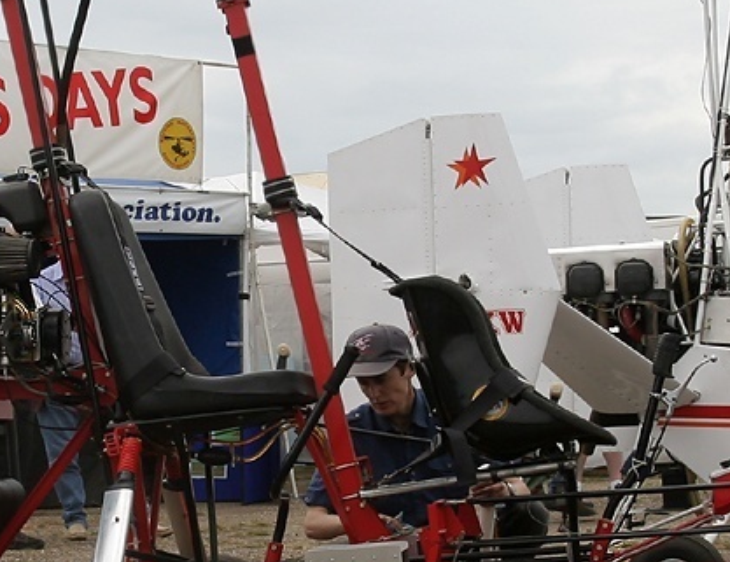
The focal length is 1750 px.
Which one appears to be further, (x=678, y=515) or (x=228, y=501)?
(x=228, y=501)

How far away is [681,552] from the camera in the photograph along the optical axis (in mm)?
8221

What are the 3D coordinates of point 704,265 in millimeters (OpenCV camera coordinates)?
(1960, -90, 10273)

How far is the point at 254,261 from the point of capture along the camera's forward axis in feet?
54.5

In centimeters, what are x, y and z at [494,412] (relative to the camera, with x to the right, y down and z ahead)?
(46, 47, 633)

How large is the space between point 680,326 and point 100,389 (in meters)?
5.49

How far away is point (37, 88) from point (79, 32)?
1.15 feet

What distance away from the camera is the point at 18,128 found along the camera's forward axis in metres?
14.9

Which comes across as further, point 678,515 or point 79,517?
point 79,517

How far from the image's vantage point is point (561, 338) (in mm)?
10006

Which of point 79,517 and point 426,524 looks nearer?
point 426,524

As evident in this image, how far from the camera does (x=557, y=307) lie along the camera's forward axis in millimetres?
9984

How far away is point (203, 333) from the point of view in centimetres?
1682

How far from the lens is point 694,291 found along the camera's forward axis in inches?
450

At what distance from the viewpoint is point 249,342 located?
16364 millimetres

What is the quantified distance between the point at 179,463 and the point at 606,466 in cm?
761

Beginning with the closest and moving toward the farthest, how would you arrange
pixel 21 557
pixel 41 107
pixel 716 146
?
pixel 41 107 < pixel 716 146 < pixel 21 557

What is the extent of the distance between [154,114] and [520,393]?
973 centimetres

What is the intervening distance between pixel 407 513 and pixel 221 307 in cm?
976

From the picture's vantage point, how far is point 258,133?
6.06 metres

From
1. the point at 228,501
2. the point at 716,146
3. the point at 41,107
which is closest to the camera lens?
the point at 41,107

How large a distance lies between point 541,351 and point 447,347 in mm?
3620

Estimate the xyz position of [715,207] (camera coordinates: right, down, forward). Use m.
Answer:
(2.00, -0.42, 10.19)
